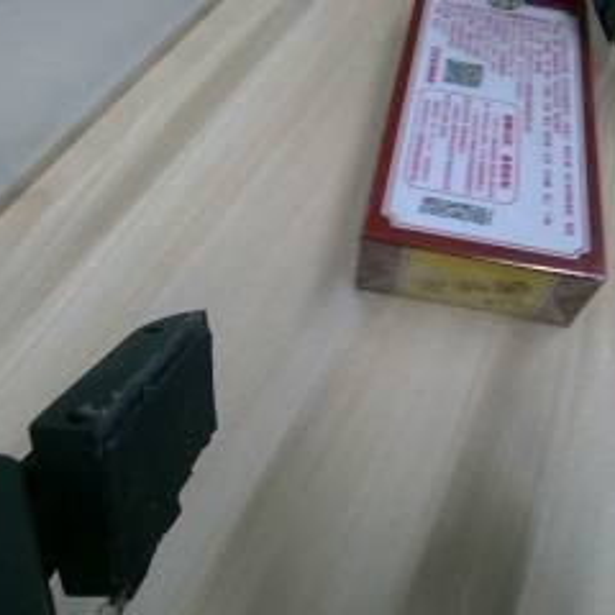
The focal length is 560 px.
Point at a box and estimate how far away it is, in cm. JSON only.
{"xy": [483, 224], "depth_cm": 13.4}
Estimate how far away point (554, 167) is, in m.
0.146
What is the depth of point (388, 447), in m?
0.129
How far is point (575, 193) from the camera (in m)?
0.142
